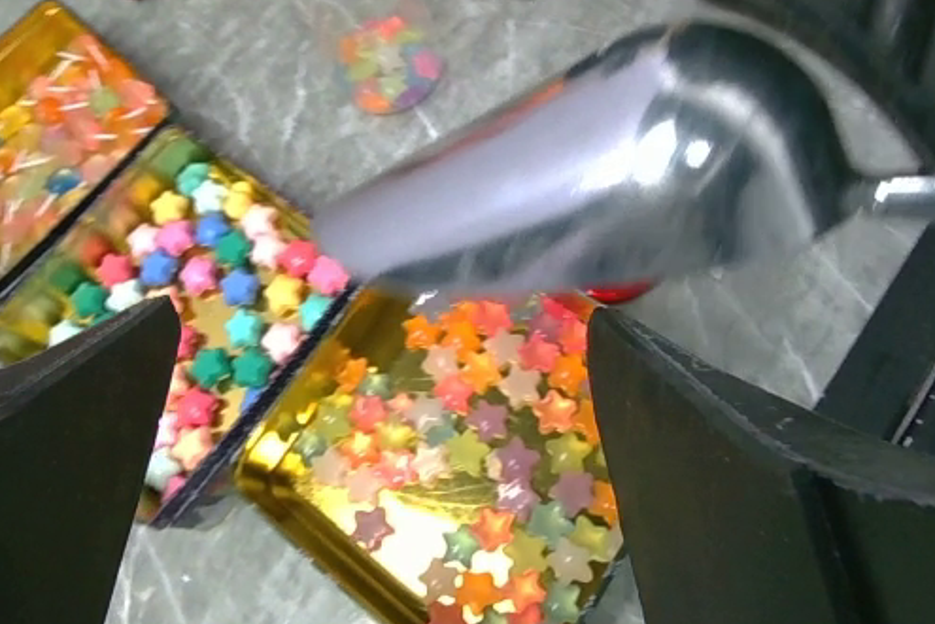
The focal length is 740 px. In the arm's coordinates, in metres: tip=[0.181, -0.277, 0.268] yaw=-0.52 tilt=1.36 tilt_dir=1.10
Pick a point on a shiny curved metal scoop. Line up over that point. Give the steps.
Shiny curved metal scoop: at (682, 152)
Going straight down, the gripper lands at: (511, 492)
Offset right in the image ≈ 0.059 m
Offset up in the image ≈ 0.019 m
Image right, in the arm's axes = (cos(yaw), sin(yaw)) = (cos(-0.52), sin(-0.52)) = (0.868, -0.497)
Image up, in the arm's axes = (-sin(yaw), cos(yaw)) = (0.497, 0.868)
Move = offset right * image right + offset up * image up = 0.059 * (0.868, -0.497) + 0.019 * (0.497, 0.868) = (0.061, -0.013) m
Target = tip + move = (0.181, -0.277) + (0.061, -0.013) = (0.242, -0.290) m
Length of the move = sqrt(0.061^2 + (-0.013)^2) = 0.062 m
Lined up before moving (within 0.02 m)? 0.062 >= 0.02, so no
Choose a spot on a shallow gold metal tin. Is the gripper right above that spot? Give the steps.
Shallow gold metal tin: at (312, 513)
Going straight down, the gripper lands at: (511, 492)
Offset right in the image ≈ -0.103 m
Offset up in the image ≈ -0.008 m
Image right, in the arm's axes = (cos(yaw), sin(yaw)) = (cos(-0.52), sin(-0.52)) = (0.868, -0.497)
Image up, in the arm's axes = (-sin(yaw), cos(yaw)) = (0.497, 0.868)
Move = offset right * image right + offset up * image up = -0.103 * (0.868, -0.497) + (-0.008) * (0.497, 0.868) = (-0.093, 0.044) m
Target = tip + move = (0.181, -0.277) + (-0.093, 0.044) = (0.088, -0.233) m
Length of the move = sqrt((-0.093)^2 + 0.044^2) = 0.103 m
Lined up (within 0.02 m)? 0.103 >= 0.02, so no
